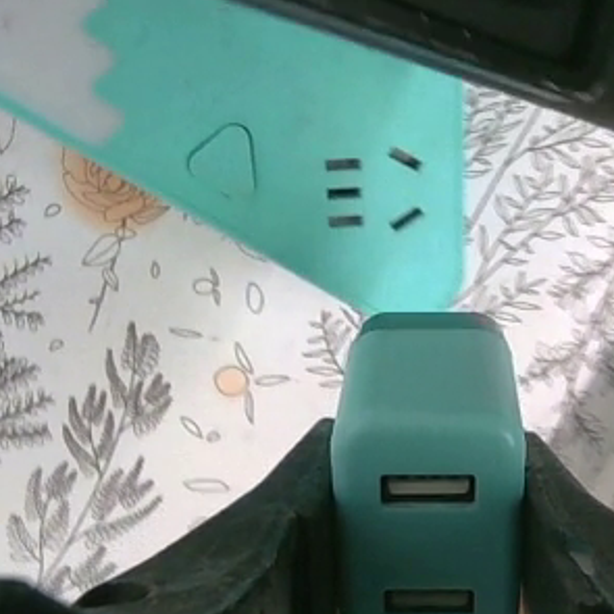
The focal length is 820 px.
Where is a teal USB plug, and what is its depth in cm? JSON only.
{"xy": [425, 433], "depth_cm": 10.6}
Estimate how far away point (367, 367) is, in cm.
12.3
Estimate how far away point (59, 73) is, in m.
0.160
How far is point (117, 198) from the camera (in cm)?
21.4
